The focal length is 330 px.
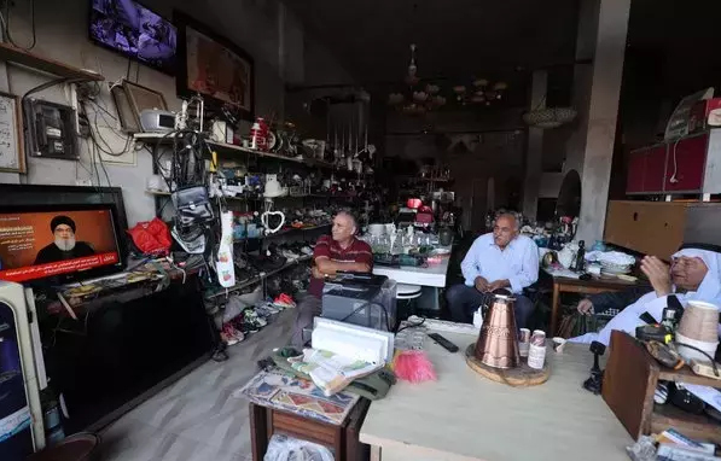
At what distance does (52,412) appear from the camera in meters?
1.70

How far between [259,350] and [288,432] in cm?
196

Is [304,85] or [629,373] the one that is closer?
[629,373]

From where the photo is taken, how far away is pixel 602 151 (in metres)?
3.90

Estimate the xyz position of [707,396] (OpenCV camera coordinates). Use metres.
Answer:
(0.92, 0.44, 0.89)

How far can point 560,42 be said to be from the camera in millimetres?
5855

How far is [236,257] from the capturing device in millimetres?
3244

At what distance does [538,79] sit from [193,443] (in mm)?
7885

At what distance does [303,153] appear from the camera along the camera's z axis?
431 cm

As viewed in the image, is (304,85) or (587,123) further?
(304,85)

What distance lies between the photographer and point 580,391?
3.68 ft

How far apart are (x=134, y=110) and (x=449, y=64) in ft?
20.2

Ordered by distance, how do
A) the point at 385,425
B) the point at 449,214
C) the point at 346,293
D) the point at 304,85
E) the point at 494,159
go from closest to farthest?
the point at 385,425, the point at 346,293, the point at 304,85, the point at 449,214, the point at 494,159

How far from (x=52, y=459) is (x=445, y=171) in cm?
925

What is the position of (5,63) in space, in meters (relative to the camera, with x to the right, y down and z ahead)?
(-1.93, -0.91, 1.82)

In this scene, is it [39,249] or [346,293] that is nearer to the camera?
[346,293]

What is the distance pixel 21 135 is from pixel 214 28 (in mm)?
2099

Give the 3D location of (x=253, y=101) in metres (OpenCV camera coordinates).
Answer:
(-1.27, -1.52, 3.96)

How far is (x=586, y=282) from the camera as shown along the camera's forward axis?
2.63 meters

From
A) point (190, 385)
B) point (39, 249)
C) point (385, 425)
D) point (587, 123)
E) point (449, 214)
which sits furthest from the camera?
point (449, 214)

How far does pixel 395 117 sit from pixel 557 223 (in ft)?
24.0

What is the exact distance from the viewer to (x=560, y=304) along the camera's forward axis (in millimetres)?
2815

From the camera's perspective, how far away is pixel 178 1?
2.87 metres
